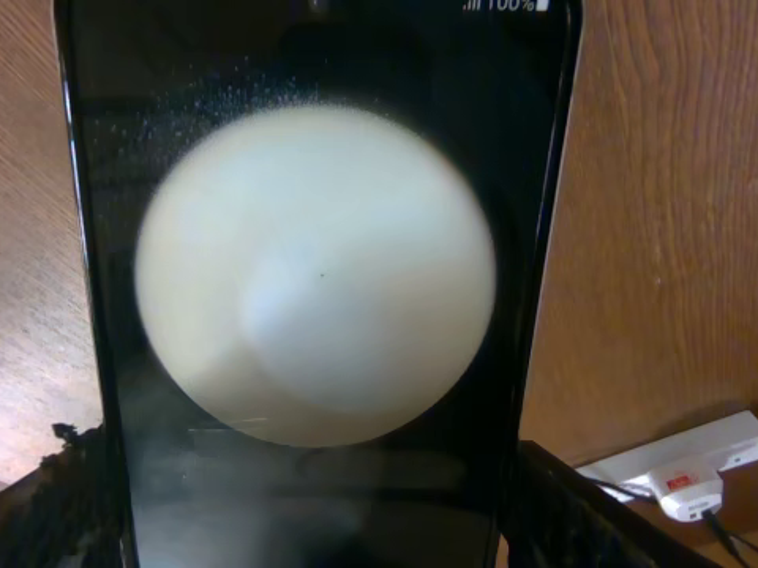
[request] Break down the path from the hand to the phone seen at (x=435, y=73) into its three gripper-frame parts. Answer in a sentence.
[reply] The phone seen at (x=435, y=73) is 1.7 centimeters right, 6.7 centimeters up and 0.6 centimeters forward.
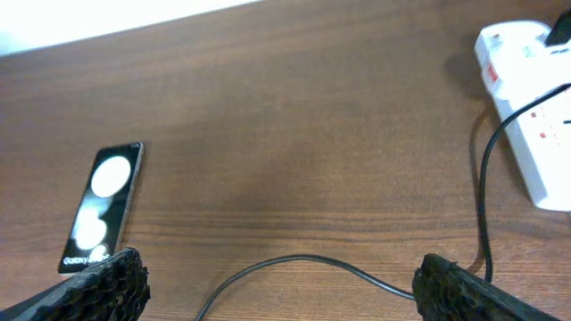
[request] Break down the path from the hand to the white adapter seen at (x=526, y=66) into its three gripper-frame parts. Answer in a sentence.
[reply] The white adapter seen at (x=526, y=66) is 21.1 centimeters right, 4.1 centimeters up and 19.1 centimeters forward.
